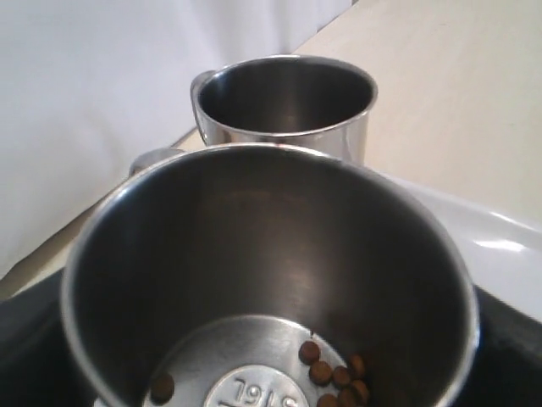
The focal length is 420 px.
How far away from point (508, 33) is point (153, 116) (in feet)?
1.290

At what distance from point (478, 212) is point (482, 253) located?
26 mm

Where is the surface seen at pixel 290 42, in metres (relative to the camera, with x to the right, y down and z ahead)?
(0.022, -0.149, 0.441)

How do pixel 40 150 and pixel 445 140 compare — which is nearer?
pixel 40 150

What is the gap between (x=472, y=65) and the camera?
1.285 ft

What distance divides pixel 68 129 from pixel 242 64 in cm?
10.0

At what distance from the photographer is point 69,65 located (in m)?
0.220

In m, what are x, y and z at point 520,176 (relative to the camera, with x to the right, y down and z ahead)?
(0.153, -0.004, 0.257)

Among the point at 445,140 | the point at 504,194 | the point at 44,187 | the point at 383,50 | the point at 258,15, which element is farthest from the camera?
the point at 383,50

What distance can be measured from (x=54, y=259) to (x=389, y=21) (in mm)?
455

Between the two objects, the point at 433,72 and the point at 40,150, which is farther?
the point at 433,72

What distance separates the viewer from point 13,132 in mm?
200

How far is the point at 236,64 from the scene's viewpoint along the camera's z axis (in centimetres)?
21.7

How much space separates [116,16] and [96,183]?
0.098 metres

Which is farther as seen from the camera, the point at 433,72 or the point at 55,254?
the point at 433,72

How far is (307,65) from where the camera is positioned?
0.223 metres

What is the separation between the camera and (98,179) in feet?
0.832

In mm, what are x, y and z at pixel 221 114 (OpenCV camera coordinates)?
(-24, -35, 210)

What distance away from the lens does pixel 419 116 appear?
32.3 centimetres

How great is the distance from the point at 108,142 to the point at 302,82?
12.3cm

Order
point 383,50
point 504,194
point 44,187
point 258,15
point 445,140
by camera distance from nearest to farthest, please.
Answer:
point 44,187 < point 504,194 < point 445,140 < point 258,15 < point 383,50

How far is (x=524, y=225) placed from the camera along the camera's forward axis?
0.213 metres

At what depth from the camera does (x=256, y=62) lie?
222 millimetres
